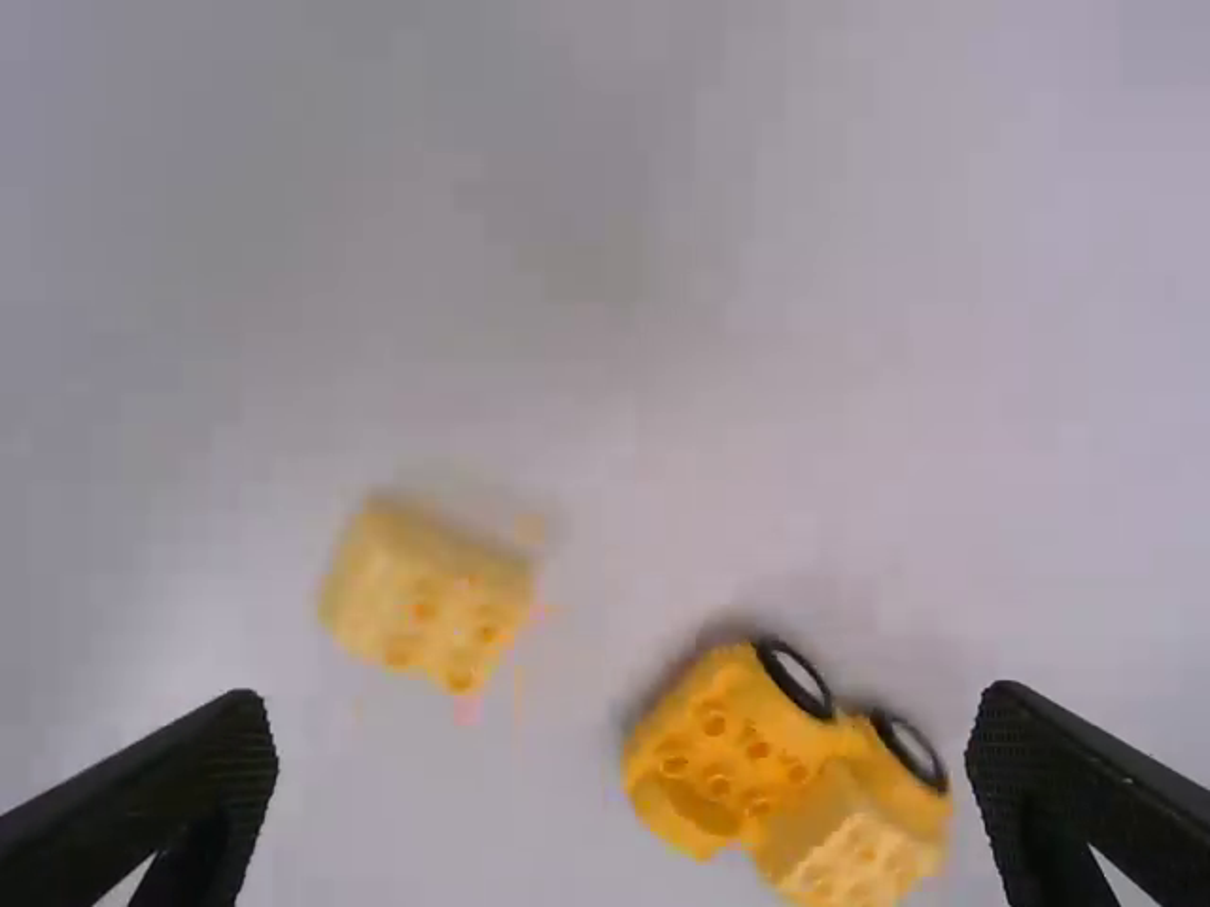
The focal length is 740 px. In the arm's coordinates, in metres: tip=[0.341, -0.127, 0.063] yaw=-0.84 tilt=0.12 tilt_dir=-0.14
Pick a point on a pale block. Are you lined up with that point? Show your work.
Pale block: at (424, 598)
Spot straight below the gripper: (587, 465)
Offset right in the image ≈ -0.038 m
Offset up in the image ≈ -0.021 m
Image right, in the arm's axes = (cos(yaw), sin(yaw)) = (cos(-0.84), sin(-0.84)) = (0.667, -0.745)
Image up, in the arm's axes = (-sin(yaw), cos(yaw)) = (0.745, 0.667)
Move = offset right × image right + offset up × image up = -0.038 × (0.667, -0.745) + (-0.021) × (0.745, 0.667) = (-0.041, 0.014) m
New position = tip + move = (0.341, -0.127) + (-0.041, 0.014) = (0.300, -0.113) m
Distance to move = √((-0.041)² + 0.014²) = 0.043 m
Lined up (within 0.02 m)? 0.043 ≥ 0.02, so no
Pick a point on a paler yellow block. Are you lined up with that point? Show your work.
Paler yellow block: at (846, 856)
Spot straight below the gripper: (587, 465)
Offset right in the image ≈ 0.062 m
Offset up in the image ≈ -0.096 m
Image right, in the arm's axes = (cos(yaw), sin(yaw)) = (cos(-0.84), sin(-0.84)) = (0.667, -0.745)
Image up, in the arm's axes = (-sin(yaw), cos(yaw)) = (0.745, 0.667)
Move = offset right × image right + offset up × image up = 0.062 × (0.667, -0.745) + (-0.096) × (0.745, 0.667) = (-0.030, -0.110) m
New position = tip + move = (0.341, -0.127) + (-0.030, -0.110) = (0.311, -0.237) m
Distance to move = √((-0.030)² + (-0.110)²) = 0.114 m
Lined up (within 0.02 m)? 0.114 ≥ 0.02, so no
